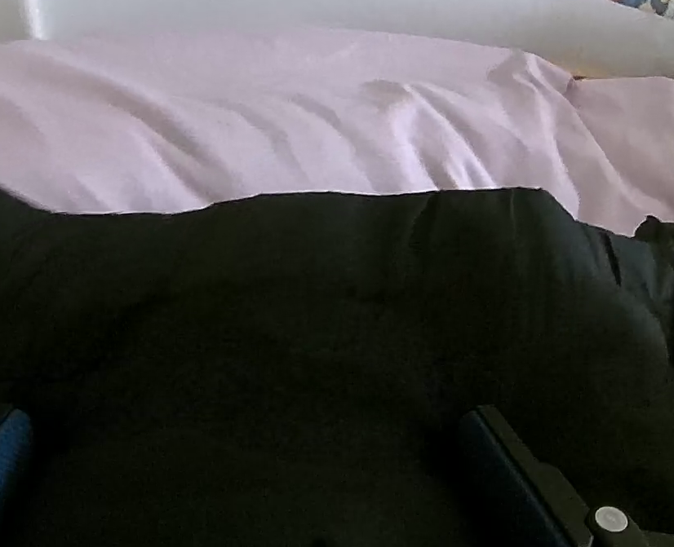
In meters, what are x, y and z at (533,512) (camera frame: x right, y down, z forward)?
(0.039, 0.044, 0.081)

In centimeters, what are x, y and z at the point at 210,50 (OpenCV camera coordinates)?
(-7.5, -13.9, 27.8)

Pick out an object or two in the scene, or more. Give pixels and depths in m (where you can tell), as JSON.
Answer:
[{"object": "pale lilac sheet", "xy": [237, 122], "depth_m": 0.232}, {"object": "large black padded garment", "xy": [202, 318]}]

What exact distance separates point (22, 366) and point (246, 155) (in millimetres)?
144

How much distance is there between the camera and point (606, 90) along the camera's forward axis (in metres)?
0.382

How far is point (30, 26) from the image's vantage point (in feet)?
1.009

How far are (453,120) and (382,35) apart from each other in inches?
3.99

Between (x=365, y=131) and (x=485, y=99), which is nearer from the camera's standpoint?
(x=365, y=131)

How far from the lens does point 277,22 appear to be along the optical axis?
1.212ft

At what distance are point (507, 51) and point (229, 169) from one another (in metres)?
0.277

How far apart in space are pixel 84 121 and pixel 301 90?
0.120 meters

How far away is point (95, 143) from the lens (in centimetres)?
19.9

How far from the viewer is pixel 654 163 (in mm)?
318

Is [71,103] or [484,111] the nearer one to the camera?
[71,103]

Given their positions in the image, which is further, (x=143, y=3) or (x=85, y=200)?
(x=143, y=3)

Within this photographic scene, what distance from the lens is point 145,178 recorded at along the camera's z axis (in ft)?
0.642

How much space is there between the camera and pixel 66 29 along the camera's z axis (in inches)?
12.70

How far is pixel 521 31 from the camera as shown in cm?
42.1
